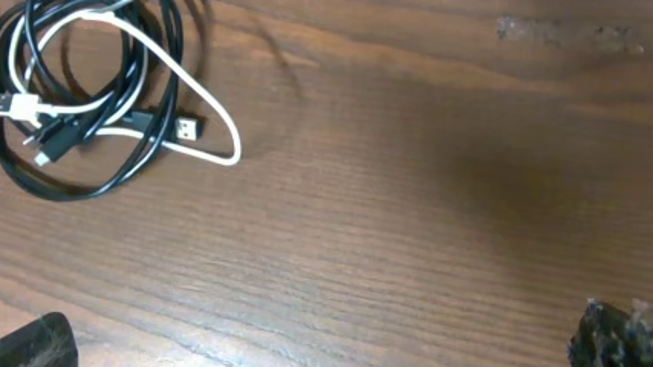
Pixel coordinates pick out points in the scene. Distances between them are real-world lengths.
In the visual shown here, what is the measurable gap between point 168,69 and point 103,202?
0.292ft

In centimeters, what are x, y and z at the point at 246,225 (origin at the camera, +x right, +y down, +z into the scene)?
(-4.5, 2.4, 27.8)

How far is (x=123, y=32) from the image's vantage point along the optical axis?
0.975ft

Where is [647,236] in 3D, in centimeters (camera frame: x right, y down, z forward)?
(16.7, 2.8, 26.1)

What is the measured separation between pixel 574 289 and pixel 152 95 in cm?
26.1

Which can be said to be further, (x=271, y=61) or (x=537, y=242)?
(x=271, y=61)

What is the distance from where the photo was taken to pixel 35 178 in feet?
0.963

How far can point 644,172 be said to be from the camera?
0.879ft

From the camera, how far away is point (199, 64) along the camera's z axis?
0.986ft

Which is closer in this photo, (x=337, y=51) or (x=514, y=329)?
(x=514, y=329)

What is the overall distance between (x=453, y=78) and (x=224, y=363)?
0.666ft

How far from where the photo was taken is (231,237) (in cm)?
27.7

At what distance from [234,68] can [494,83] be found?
15.2 cm

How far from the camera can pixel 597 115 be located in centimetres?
27.6

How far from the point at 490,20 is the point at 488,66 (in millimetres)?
29

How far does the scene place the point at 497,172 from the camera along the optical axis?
0.899 feet

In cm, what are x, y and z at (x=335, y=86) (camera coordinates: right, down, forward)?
(0.5, -5.7, 29.1)

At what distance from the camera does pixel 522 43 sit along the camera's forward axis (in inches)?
11.34

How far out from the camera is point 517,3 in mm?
293

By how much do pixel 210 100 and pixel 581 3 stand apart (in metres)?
0.224
